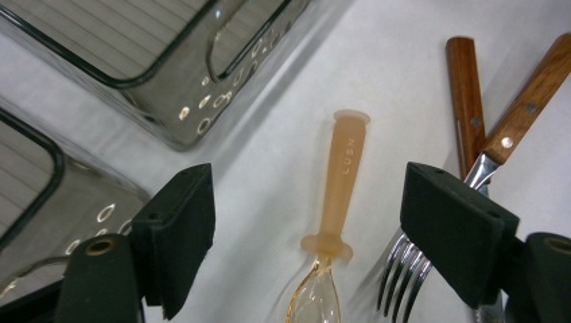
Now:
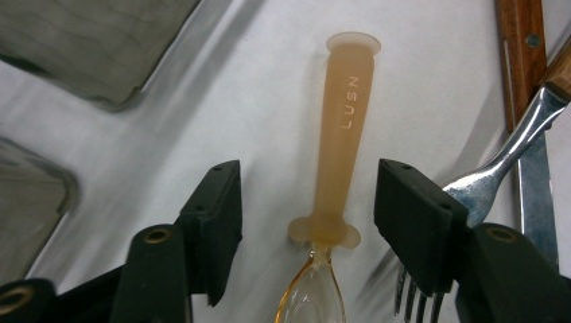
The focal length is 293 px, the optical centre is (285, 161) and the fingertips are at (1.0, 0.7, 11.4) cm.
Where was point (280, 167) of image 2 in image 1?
[297, 199]
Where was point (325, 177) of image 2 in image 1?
[328, 207]
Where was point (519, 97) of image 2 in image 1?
[468, 160]
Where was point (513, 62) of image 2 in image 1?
[463, 135]
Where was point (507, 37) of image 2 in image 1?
[459, 118]
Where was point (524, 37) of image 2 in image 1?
[469, 118]
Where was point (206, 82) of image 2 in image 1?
[248, 135]
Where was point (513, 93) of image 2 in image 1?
[464, 157]
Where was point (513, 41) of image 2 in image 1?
[463, 120]
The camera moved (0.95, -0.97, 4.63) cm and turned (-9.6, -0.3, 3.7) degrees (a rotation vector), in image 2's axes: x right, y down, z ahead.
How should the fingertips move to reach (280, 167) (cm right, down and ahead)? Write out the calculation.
In image 1: (297, 199)
Lens distortion: small
Without the rotation = (297, 199) rotated by (9.6, 0.3, -3.7) degrees = (299, 149)
Shift in x = 299 - 280 = 19 px
Pixels from centre = 299 - 285 = 14 px
Depth = (focal length × move right - pixels from centre × move ahead) / shift = (293 × 0.95 - 14 × 4.63) / 19 = (278.35 - 64.82) / 19 = 213.53 / 19 = 11.2 cm
Right of the camera = (x - centre x) × depth / focal length = (280 - 285) × 11.2 / 293 = -0.2 cm
Down from the camera = (y - centre y) × depth / focal length = (167 - 161) × 11.2 / 293 = 0.2 cm
From the fingertips = (right, down, depth) - fingertips = (-0.2, 0.2, 11.2) - (1.0, 0.7, 11.4) = (-1.2, -0.5, -0.2) cm
Between the fingers? yes
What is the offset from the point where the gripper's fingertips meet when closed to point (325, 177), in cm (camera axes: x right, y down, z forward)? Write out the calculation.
In image 1: (328, 207)
Lens distortion: small
Without the rotation = (328, 207) rotated by (9.6, 0.3, -3.7) degrees = (330, 155)
Shift in y = 155 - 177 = -22 px
Pixels from centre = 155 - 161 = -6 px
Depth = (focal length × move down - pixels from centre × move ahead) / shift = (293 × (-0.97) - (-6) × 4.63) / (-22) = (-284.21 - (-27.78)) / (-22) = -256.43 / (-22) = 11.7 cm
Right of the camera = (x - centre x) × depth / focal length = (325 - 285) × 11.7 / 293 = 1.6 cm
Down from the camera = (y - centre y) × depth / focal length = (177 - 161) × 11.7 / 293 = 0.6 cm
From the fingertips = (right, down, depth) - fingertips = (1.6, 0.6, 11.7) - (1.0, 0.7, 11.4) = (0.6, -0.1, 0.3) cm
Between the fingers? yes
